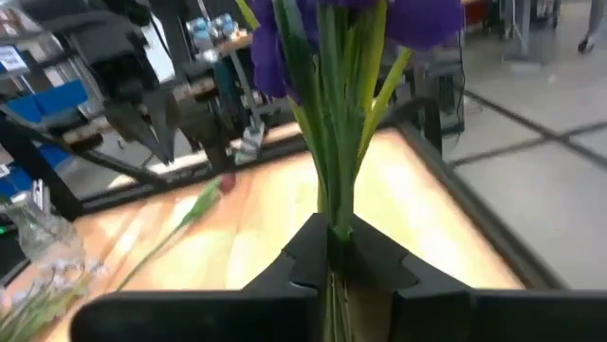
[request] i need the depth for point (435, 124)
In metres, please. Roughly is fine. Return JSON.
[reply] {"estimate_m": 0.6}
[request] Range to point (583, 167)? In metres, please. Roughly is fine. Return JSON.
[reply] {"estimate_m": 1.5}
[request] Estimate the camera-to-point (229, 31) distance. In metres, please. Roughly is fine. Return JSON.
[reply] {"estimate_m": 2.9}
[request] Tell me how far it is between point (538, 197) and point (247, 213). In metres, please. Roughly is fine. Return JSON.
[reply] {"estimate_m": 1.5}
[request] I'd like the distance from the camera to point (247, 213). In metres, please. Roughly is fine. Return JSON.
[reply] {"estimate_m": 0.5}
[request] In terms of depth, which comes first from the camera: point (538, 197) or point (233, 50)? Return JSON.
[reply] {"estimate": "point (538, 197)"}
